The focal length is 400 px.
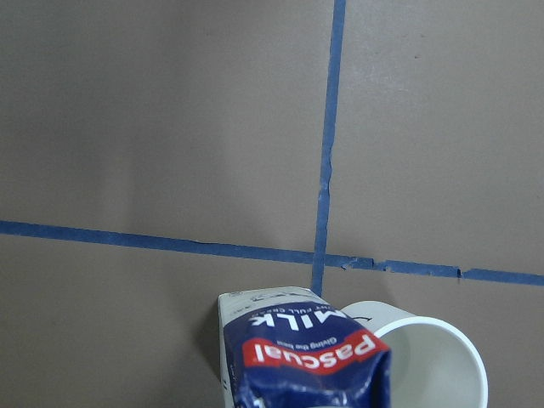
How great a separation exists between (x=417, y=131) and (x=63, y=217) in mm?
300

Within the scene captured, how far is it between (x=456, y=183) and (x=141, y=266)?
0.276 m

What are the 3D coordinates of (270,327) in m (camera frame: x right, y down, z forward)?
(-0.001, 0.054, 0.176)

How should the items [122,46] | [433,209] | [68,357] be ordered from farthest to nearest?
[433,209] > [122,46] > [68,357]

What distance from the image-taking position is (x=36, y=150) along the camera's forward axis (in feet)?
0.985

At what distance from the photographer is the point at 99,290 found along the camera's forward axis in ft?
0.987

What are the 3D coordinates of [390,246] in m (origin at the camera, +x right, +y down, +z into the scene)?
(0.101, 0.034, 0.338)

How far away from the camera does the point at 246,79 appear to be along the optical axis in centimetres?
32.8

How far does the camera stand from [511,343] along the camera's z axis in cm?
34.9

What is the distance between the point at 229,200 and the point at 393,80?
0.586 feet

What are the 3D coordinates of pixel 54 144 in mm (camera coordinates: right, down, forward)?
(-167, -48, 303)

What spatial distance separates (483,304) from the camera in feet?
1.138

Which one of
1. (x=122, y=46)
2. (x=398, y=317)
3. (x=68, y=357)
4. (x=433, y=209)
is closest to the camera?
(x=398, y=317)

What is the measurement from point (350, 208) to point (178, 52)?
19.2cm

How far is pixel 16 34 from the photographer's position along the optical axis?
0.303 meters

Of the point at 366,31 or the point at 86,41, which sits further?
the point at 366,31

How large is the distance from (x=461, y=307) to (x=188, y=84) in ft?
0.983

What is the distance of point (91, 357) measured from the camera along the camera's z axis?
0.297 metres

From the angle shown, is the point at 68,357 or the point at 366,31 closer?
the point at 68,357

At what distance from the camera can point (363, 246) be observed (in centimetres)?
33.4

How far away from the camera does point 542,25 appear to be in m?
0.374

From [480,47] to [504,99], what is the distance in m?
0.053

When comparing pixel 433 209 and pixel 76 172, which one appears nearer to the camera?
pixel 76 172
